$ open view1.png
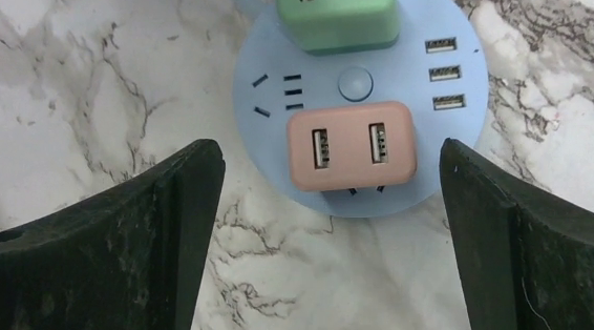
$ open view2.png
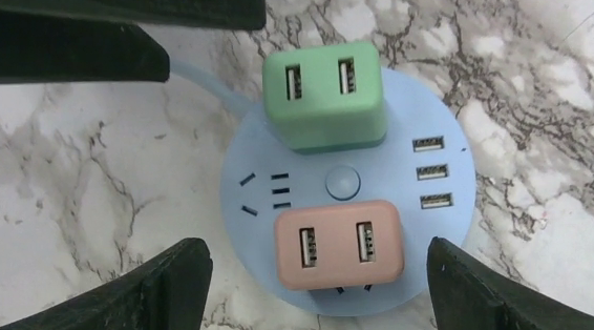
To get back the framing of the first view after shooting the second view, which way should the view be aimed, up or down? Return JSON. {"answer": "down"}
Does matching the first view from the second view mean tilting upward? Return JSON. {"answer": "no"}
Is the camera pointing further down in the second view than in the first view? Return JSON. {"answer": "no"}
